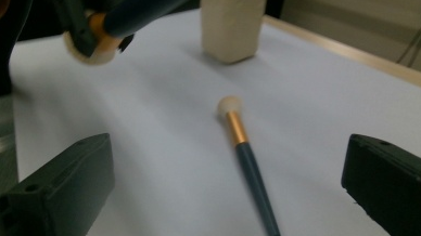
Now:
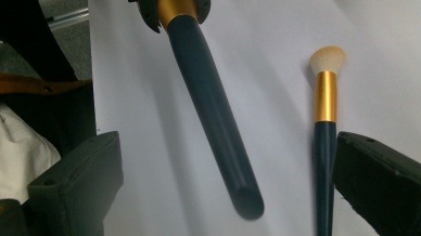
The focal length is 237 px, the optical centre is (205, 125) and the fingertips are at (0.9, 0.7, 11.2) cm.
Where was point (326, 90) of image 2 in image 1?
[234, 123]
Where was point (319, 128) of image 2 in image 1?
[239, 149]
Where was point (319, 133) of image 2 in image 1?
[240, 152]
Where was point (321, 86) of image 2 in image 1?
[230, 121]
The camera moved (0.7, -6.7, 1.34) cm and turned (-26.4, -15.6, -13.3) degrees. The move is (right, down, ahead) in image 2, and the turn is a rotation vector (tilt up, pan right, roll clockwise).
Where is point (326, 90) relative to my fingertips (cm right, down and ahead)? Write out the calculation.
Match in image 1: (234, 123)
Lens distortion: small
Corrected for the turn = (234, 123) rotated by (26.4, 15.6, 13.3) degrees = (326, 17)
Shift in y = 17 − 90 = -73 px
Pixels from centre = 17 − 125 = -108 px
Depth = (focal length × move down − pixels from centre × move ahead) / shift = (237 × (-6.7) − (-108) × 1.34) / (-73) = (-1587.9 − (-144.72)) / (-73) = -1443.18 / (-73) = 19.8 cm
Right of the camera = (x − centre x) × depth / focal length = (326 − 205) × 19.8 / 237 = 10.1 cm
Down from the camera = (y − centre y) × depth / focal length = (90 − 125) × 19.8 / 237 = -2.9 cm
Offset = (right, down, depth) − fingertips = (10.1, -2.9, 19.8) − (0.9, 0.7, 11.2) = (9.2, -3.6, 8.6) cm
Would closing now pinch that exact spot? no
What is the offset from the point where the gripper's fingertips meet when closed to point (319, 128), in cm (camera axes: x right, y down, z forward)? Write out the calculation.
Match in image 1: (239, 149)
Lens distortion: small
Corrected for the turn = (239, 149) rotated by (26.4, 15.6, 13.3) degrees = (320, 51)
Shift in y = 51 − 128 = -77 px
Pixels from centre = 51 − 125 = -74 px
Depth = (focal length × move down − pixels from centre × move ahead) / shift = (237 × (-6.7) − (-74) × 1.34) / (-77) = (-1587.9 − (-99.16)) / (-77) = -1488.74 / (-77) = 19.3 cm
Right of the camera = (x − centre x) × depth / focal length = (319 − 205) × 19.3 / 237 = 9.3 cm
Down from the camera = (y − centre y) × depth / focal length = (128 − 125) × 19.3 / 237 = 0.2 cm
Offset = (right, down, depth) − fingertips = (9.3, 0.2, 19.3) − (0.9, 0.7, 11.2) = (8.4, -0.5, 8.1) cm
Would closing now pinch that exact spot? no
